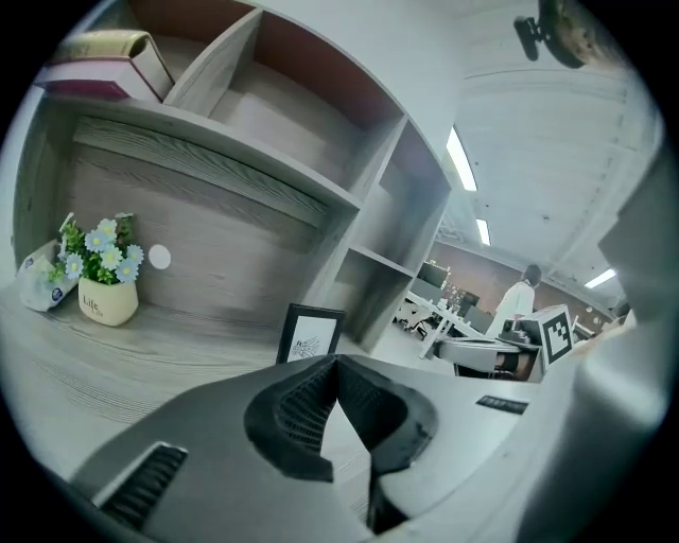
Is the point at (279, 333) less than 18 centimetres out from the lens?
no
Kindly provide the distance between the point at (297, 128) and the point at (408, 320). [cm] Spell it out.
three hundred twenty-three centimetres
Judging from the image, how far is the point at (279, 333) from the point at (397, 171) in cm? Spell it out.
fifty-seven centimetres
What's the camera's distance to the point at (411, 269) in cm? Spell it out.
forty-three centimetres
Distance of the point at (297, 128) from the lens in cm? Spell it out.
twenty-six centimetres
